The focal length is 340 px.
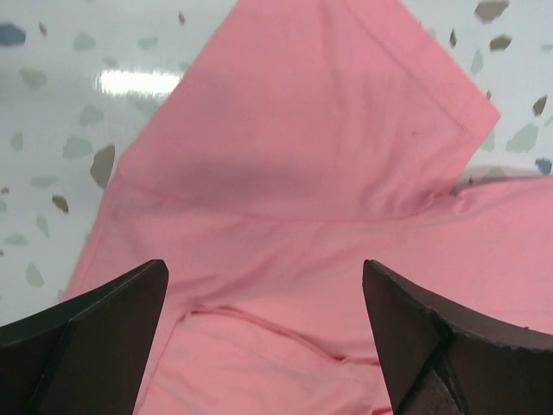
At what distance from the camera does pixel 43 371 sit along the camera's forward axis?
0.070 metres

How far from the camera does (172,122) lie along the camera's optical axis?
0.198 meters

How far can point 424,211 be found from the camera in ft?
0.773

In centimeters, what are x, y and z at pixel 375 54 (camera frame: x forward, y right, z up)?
(20.0, 5.6, 9.3)

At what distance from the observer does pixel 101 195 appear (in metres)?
0.206

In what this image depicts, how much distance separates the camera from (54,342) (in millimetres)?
73

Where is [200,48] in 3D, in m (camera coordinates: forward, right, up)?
(0.188, -0.046, 0.091)

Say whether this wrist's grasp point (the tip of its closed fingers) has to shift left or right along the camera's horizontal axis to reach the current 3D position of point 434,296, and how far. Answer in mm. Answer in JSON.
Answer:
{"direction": "right", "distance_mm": 53}

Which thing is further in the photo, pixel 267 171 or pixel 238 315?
pixel 238 315

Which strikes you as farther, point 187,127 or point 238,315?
point 238,315

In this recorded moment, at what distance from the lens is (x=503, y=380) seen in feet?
0.186

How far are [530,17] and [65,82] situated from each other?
276mm

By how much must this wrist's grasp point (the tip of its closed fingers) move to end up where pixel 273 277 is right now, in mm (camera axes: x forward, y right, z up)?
(89, 2, -23)

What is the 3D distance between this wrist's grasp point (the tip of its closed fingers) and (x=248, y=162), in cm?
8.3

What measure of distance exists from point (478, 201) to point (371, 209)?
0.261 feet

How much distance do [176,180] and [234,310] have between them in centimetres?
10.1

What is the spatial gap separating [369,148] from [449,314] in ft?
0.486

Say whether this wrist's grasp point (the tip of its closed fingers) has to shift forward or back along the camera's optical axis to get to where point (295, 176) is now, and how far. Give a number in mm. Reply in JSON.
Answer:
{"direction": "forward", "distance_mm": 69}

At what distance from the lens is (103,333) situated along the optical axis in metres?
0.093

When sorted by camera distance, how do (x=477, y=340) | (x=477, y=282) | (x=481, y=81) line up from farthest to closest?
(x=477, y=282), (x=481, y=81), (x=477, y=340)

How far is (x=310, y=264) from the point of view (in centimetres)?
23.7

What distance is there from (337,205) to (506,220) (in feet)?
0.427

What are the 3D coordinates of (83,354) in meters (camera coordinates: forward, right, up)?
(0.084, -0.050, -0.036)

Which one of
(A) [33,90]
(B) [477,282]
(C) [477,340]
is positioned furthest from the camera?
(B) [477,282]

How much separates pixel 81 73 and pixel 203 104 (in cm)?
6.7

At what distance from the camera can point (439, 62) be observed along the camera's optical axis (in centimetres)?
20.5

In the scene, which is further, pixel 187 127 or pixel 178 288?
pixel 178 288
